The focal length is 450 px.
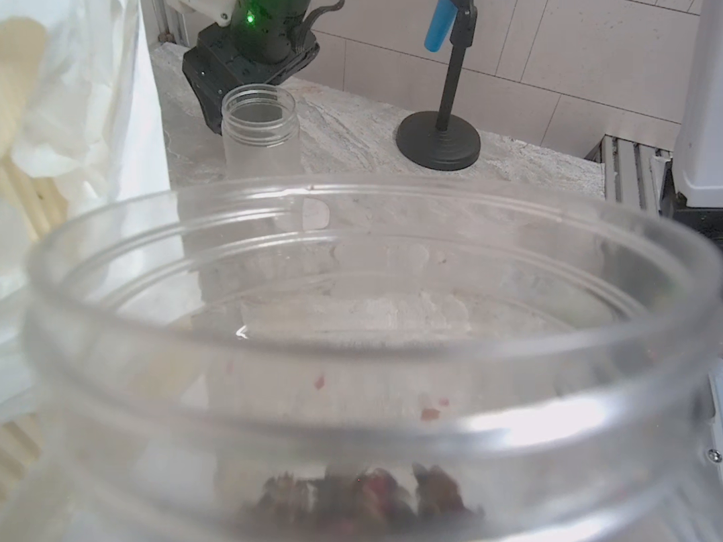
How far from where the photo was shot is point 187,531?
11.1 centimetres

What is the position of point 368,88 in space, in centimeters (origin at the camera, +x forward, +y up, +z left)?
(74.4, 28.4, -1.1)

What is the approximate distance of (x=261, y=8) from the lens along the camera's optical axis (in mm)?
370

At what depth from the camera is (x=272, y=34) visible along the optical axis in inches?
15.29

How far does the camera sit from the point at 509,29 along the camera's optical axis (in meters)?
0.605

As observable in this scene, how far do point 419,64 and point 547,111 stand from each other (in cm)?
20.5

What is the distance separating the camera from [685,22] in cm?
53.5

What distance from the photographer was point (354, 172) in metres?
0.548

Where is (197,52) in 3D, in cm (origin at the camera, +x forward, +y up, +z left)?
(41.1, 18.8, 15.1)

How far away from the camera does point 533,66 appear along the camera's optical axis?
62.3 cm

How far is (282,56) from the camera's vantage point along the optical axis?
1.338 ft

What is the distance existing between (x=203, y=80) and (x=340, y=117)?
0.801 feet

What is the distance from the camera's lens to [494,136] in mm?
626

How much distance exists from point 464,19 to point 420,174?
16.9 cm

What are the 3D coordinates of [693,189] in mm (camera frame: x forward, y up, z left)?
(317, 55, -237)
